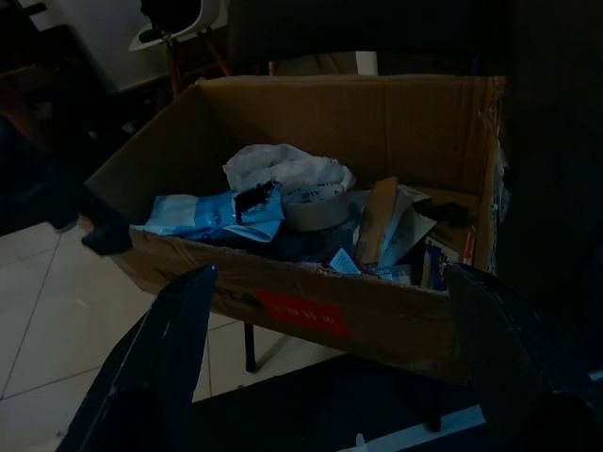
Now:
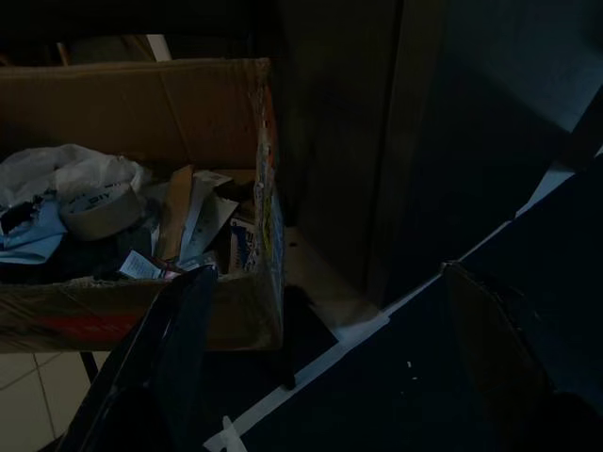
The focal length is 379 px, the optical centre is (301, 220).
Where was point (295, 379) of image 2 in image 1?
[441, 423]
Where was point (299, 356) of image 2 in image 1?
[449, 399]
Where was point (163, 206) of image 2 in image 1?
[364, 212]
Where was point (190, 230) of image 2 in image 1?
[388, 240]
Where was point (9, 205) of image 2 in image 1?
[239, 189]
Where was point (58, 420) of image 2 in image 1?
[216, 381]
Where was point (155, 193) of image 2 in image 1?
[356, 199]
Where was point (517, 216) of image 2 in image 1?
out of view
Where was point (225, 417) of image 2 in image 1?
[359, 435]
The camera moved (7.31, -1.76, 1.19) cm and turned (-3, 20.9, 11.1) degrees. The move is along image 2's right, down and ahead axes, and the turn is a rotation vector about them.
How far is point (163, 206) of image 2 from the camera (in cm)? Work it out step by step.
Same point in image 1: (364, 212)
Lens distortion: small
Corrected for the turn = (364, 212) rotated by (3, -20.9, -11.1) degrees = (220, 193)
Parallax in x = 220 - 163 = 57 px
Pixels from centre = 220 - 301 = -81 px
Depth = (focal length · move right - pixels from centre · move ahead) / parallax = (379 · 7.31 - (-81) · 1.19) / 57 = (2770.49 - (-96.39)) / 57 = 2866.88 / 57 = 50.3 cm
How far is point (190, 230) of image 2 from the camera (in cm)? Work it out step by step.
Same point in image 1: (388, 240)
Lens distortion: small
Corrected for the turn = (388, 240) rotated by (3, -20.9, -11.1) degrees = (249, 216)
Parallax in x = 249 - 190 = 59 px
Pixels from centre = 249 - 301 = -52 px
Depth = (focal length · move right - pixels from centre · move ahead) / parallax = (379 · 7.31 - (-52) · 1.19) / 59 = (2770.49 - (-61.88)) / 59 = 2832.37 / 59 = 48.0 cm
